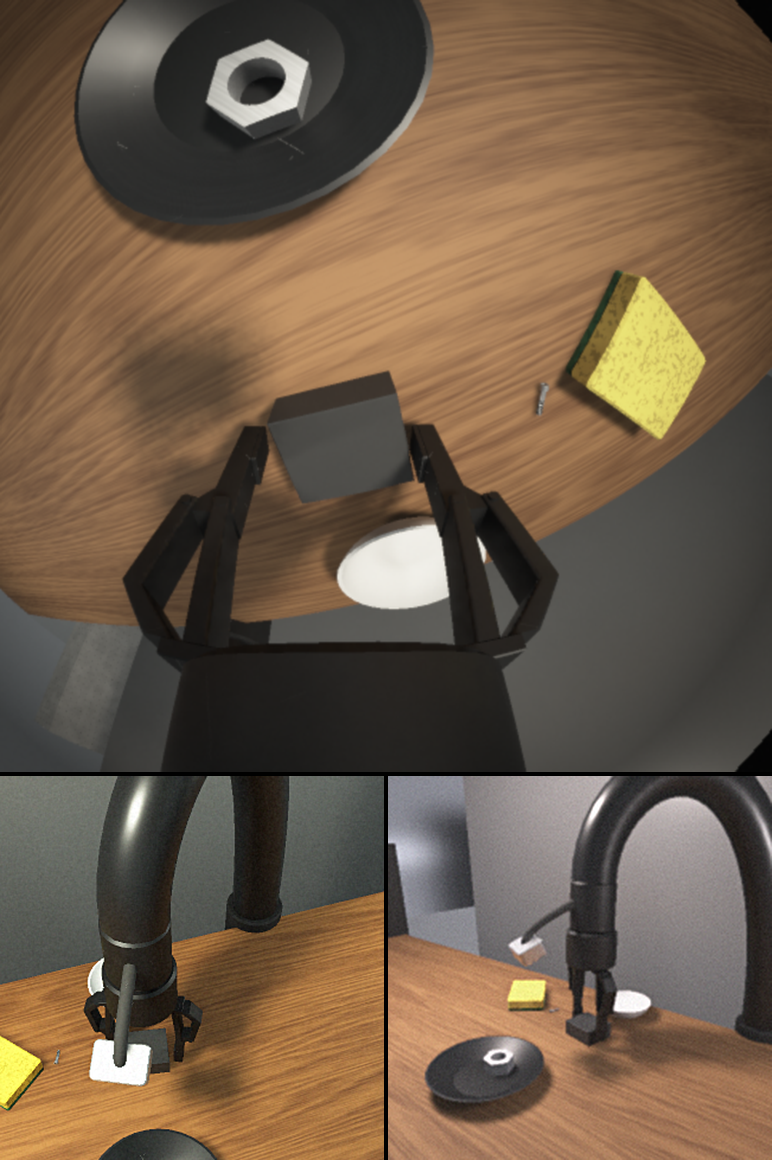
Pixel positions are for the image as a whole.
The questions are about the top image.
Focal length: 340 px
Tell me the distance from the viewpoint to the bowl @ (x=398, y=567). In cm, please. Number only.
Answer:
24.4
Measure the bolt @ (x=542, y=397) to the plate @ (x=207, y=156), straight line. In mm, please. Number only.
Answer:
218
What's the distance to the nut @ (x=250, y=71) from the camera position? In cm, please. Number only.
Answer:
9.4
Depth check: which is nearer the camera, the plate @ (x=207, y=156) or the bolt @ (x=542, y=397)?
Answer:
plate
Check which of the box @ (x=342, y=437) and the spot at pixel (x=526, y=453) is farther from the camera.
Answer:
spot at pixel (x=526, y=453)
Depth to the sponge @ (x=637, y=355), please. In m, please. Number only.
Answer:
0.165
